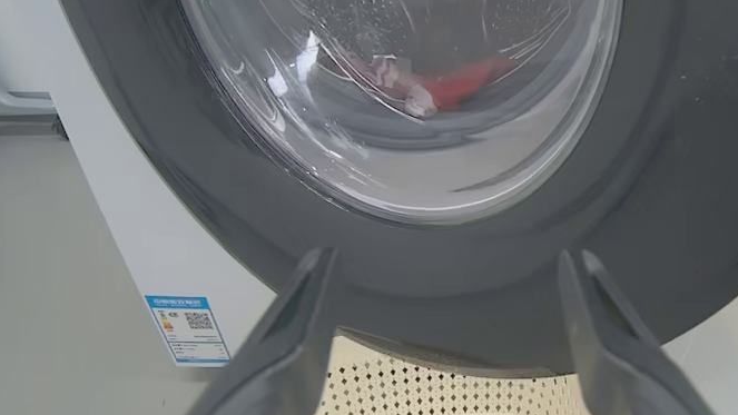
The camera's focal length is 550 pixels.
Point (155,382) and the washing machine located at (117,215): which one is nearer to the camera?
washing machine located at (117,215)
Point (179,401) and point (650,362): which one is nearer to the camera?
point (650,362)
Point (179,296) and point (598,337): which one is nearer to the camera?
point (598,337)
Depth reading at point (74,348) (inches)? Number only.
29.5
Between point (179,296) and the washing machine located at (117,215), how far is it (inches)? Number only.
4.2
